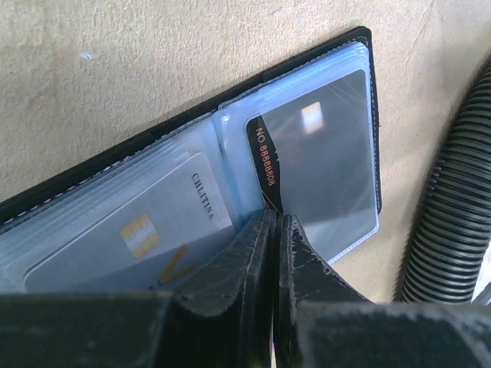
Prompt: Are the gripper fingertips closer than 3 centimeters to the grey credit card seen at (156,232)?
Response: nope

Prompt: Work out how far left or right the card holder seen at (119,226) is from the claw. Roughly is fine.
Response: Something like 4 centimeters to the left.

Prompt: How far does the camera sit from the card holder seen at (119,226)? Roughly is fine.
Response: Roughly 10 centimeters from the viewpoint.

